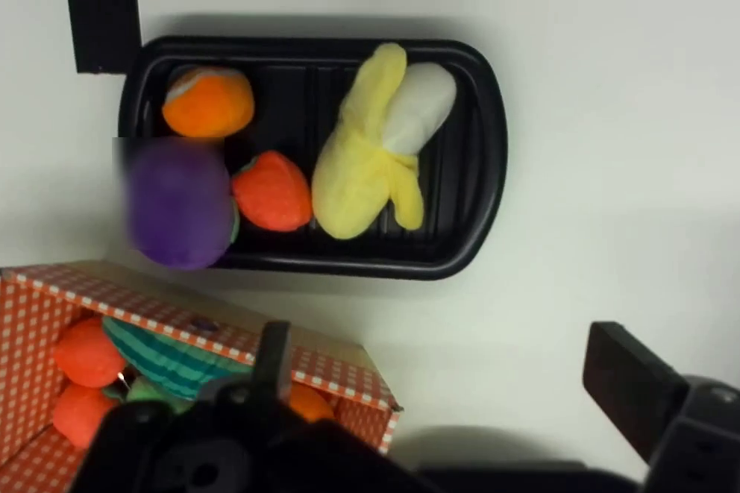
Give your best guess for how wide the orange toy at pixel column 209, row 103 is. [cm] Around 5.6 cm.
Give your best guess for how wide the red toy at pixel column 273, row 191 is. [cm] Around 4.9 cm.
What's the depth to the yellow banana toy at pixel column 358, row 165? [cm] Around 32.9 cm.
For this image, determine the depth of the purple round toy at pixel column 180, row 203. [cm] Around 33.6 cm.
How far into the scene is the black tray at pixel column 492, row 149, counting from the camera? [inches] Around 13.4 in.
